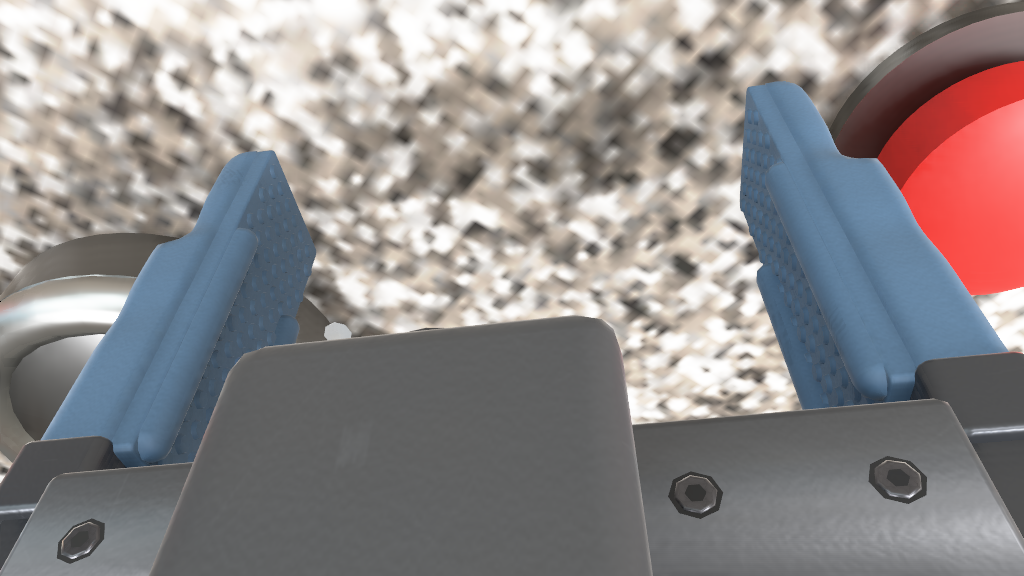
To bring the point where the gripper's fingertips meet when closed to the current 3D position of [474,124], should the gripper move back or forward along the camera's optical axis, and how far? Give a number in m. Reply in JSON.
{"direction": "forward", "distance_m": 0.027}

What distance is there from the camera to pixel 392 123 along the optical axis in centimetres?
18.4

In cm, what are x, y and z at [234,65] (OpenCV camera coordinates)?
(-6.5, -5.2, 17.4)

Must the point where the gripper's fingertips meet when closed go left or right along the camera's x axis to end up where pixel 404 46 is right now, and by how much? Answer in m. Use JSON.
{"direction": "left", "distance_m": 0.025}

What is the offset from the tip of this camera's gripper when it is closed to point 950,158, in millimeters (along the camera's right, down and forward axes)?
(93, -4, 0)

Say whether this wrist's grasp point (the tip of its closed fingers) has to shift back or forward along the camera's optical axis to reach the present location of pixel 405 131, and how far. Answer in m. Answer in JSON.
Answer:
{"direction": "forward", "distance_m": 0.029}

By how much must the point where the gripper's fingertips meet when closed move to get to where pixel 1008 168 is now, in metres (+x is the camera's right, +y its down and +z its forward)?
(0.105, -0.001, -0.001)

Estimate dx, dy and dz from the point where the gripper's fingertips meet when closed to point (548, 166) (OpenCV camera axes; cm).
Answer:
(0.9, -0.8, 3.5)

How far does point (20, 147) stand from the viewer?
0.622ft

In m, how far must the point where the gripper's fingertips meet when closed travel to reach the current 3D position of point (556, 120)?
0.034

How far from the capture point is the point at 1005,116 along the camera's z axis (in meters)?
0.151

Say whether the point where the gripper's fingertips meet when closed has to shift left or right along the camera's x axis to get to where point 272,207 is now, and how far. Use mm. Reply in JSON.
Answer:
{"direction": "left", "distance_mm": 48}

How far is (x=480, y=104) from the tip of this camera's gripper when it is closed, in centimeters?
3.3

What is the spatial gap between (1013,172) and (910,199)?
0.065 ft

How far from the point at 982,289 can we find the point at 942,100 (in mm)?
49

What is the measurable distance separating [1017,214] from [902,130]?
3.1cm

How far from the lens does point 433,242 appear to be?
209mm

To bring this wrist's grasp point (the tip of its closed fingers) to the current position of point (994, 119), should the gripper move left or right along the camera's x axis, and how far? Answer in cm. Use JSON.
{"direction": "right", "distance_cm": 9.9}

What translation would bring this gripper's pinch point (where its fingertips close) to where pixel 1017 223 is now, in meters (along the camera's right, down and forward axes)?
(0.113, 0.009, 0.009)

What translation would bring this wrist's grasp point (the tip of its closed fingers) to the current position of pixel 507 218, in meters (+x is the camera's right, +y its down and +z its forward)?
(-0.001, 0.005, 0.047)
